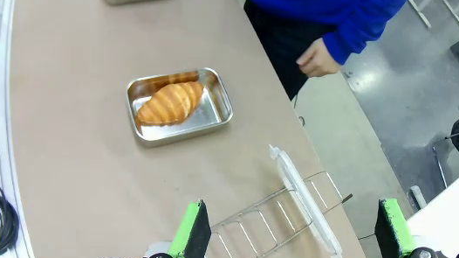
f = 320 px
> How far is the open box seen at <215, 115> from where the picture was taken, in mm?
636 millimetres
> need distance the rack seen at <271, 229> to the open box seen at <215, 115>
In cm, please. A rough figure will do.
25 centimetres
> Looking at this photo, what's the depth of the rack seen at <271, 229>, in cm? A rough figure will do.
56 centimetres
